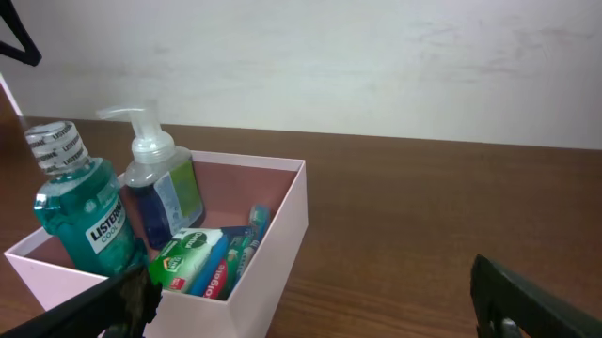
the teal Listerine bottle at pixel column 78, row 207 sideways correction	Left 6.7 in
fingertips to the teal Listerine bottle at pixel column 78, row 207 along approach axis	5.0 in
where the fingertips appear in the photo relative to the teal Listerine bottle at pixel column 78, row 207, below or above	Below
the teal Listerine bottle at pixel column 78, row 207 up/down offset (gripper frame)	Down 2.1 in
